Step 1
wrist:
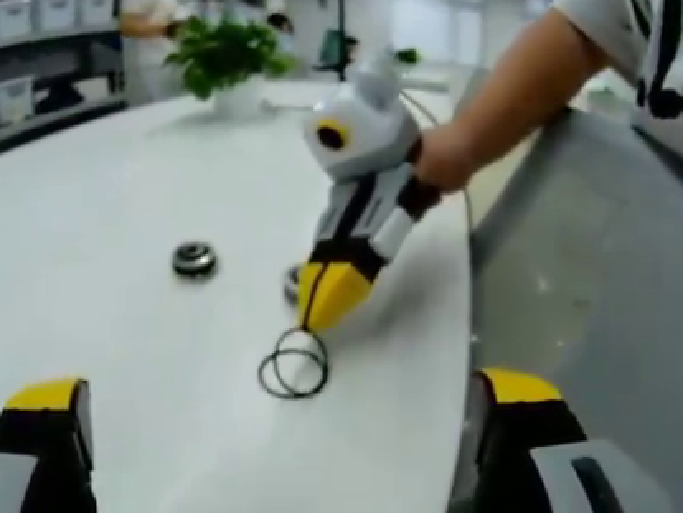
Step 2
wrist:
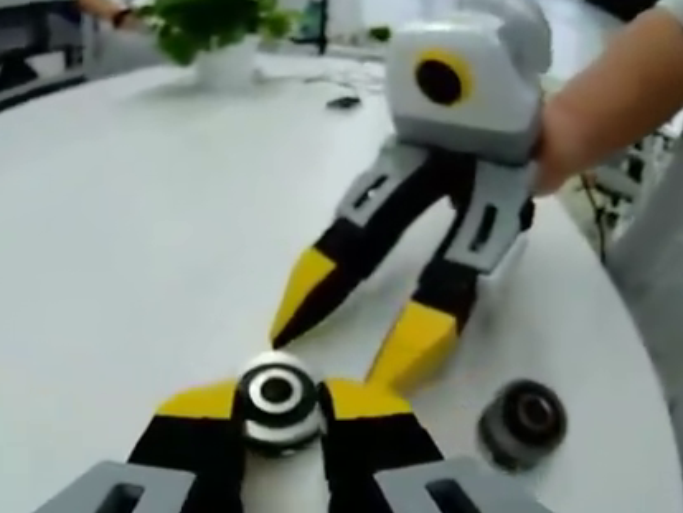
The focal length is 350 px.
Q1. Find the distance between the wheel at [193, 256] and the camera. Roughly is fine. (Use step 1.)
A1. Approx. 0.29 m.

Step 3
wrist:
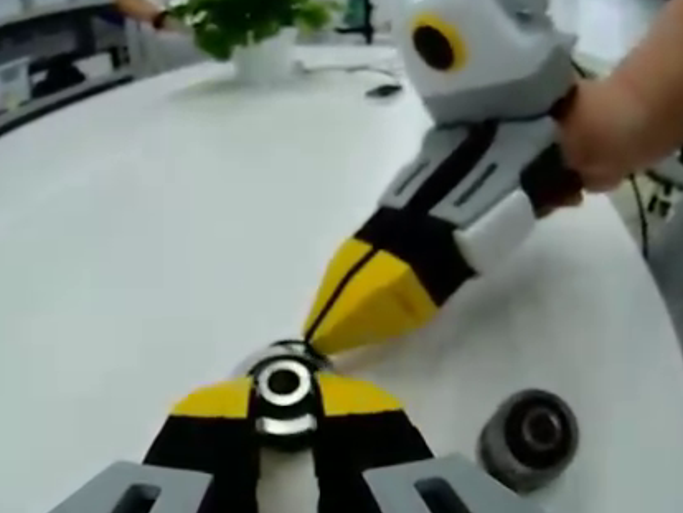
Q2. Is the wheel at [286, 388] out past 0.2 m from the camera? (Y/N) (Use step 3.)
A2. N.

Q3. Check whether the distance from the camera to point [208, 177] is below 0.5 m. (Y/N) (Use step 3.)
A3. Y.

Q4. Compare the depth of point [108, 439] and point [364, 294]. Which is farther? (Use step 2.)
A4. Point [364, 294].

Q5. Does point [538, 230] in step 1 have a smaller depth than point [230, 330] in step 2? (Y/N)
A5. N.

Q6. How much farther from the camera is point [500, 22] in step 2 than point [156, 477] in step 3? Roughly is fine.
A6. 0.07 m.

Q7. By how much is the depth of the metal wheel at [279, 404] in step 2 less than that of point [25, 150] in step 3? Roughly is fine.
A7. 0.29 m.

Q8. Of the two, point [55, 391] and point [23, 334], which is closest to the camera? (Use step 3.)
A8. Point [55, 391].

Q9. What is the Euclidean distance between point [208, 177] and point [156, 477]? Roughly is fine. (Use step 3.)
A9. Approx. 0.30 m.

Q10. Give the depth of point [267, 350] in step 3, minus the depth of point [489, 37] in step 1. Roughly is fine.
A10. -3.96 m.

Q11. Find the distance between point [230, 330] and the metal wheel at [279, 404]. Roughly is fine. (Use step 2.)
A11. Approx. 0.06 m.

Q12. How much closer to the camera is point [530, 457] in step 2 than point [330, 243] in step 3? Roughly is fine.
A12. 0.12 m.

